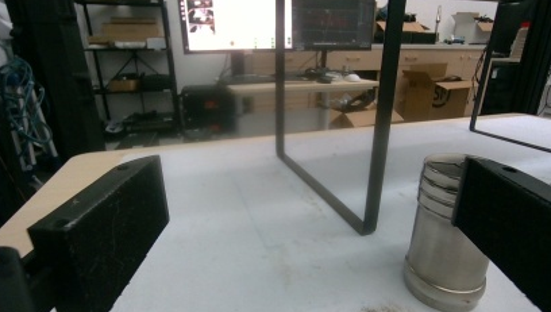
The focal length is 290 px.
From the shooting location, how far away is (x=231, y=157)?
1.269ft

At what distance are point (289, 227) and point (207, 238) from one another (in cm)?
6.5

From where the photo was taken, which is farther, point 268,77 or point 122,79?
point 122,79

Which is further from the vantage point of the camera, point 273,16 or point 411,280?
point 273,16

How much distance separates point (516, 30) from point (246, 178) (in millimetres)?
2299

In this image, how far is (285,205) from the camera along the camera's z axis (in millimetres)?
270

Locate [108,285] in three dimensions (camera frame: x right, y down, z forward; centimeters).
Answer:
(-3.6, 2.8, 6.4)

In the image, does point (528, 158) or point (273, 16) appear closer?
point (528, 158)

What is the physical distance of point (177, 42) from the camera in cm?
278.4

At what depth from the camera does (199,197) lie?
0.287 metres

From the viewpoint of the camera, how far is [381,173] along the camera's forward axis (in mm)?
204

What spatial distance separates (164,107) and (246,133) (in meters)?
1.489

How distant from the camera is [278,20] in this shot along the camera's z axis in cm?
34.0

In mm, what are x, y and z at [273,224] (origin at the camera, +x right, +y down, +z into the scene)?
(-2, 57, 243)

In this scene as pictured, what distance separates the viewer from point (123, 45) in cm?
254.5

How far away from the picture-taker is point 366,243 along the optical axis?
21.7 centimetres

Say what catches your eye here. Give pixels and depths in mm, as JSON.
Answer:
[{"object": "canister", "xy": [447, 237], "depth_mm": 146}]

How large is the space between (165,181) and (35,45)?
205.6 cm
